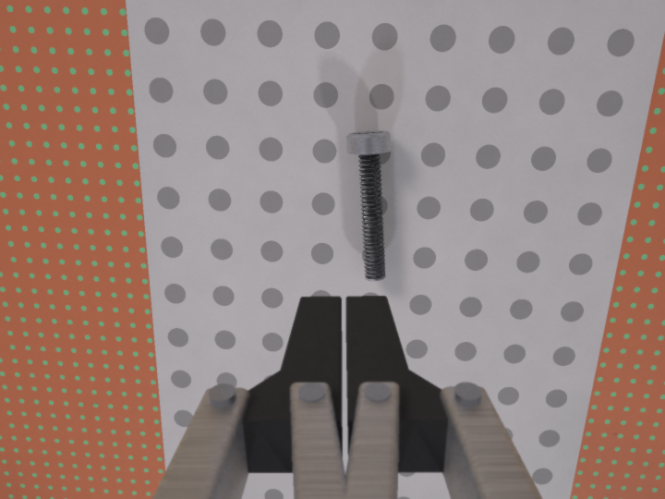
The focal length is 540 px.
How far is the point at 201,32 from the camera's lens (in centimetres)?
23.1

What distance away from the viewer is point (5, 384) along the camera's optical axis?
292 millimetres

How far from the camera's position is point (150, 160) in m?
0.249

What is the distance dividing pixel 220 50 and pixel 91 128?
0.229 ft

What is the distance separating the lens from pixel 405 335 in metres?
0.271

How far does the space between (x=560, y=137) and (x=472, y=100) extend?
0.042 meters

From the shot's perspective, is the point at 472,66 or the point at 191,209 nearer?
the point at 472,66

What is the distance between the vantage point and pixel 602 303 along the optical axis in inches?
10.23

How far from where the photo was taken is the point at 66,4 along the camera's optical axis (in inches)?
9.08

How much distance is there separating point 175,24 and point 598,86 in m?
0.181

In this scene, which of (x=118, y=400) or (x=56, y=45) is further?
(x=118, y=400)

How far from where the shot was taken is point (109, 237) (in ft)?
0.862

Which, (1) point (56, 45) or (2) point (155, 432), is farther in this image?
(2) point (155, 432)

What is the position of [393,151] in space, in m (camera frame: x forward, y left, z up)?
(0.242, -0.027, 0.044)

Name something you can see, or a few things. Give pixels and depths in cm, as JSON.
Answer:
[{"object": "bolt", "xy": [371, 196], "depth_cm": 23.6}]

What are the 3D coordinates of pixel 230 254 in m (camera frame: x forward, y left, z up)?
(0.262, 0.049, -0.002)

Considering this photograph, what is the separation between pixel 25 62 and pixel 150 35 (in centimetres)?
5.8

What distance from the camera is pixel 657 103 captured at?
0.758 feet
